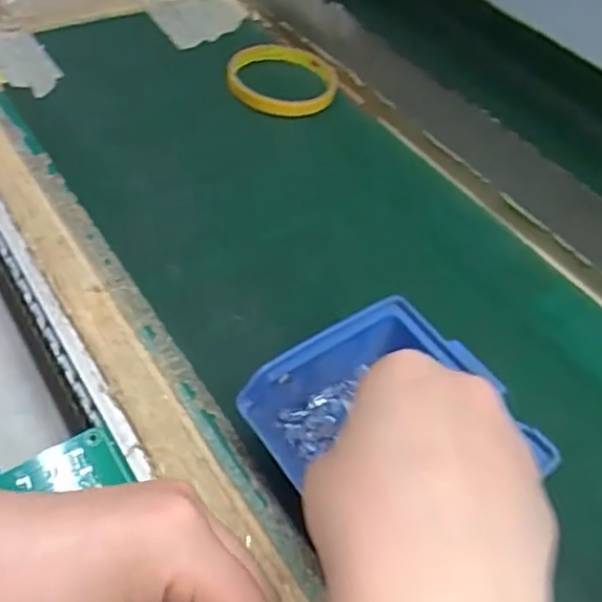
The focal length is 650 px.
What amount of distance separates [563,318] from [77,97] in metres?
0.359

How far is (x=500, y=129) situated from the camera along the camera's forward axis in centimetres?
40.7

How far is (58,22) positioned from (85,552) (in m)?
0.457

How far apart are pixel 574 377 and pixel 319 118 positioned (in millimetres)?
247

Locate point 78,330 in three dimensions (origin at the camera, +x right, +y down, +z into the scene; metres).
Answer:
(-0.115, 0.015, 0.331)

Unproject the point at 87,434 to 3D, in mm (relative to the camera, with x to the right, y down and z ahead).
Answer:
(-101, 63, 306)

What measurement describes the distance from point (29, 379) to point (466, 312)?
0.297 meters

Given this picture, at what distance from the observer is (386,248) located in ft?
1.351

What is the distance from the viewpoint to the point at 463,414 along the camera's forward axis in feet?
0.677

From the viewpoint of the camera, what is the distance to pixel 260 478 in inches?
11.58

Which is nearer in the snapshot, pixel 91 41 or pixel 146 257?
pixel 146 257

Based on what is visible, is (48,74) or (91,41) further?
(91,41)

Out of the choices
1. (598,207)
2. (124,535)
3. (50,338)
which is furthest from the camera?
(598,207)

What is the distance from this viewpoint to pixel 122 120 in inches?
17.61

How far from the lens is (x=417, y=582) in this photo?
15.7 cm

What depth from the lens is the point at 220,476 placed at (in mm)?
295

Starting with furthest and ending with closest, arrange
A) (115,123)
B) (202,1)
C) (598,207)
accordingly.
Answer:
(202,1)
(115,123)
(598,207)

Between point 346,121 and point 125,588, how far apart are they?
1.207ft

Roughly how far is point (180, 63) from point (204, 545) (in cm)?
40.4

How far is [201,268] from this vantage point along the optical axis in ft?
1.227

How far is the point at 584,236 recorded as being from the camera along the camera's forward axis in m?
0.392

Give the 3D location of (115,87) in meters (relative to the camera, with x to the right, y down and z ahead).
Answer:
(-0.140, -0.160, 0.472)

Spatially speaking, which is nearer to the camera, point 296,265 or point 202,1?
point 296,265
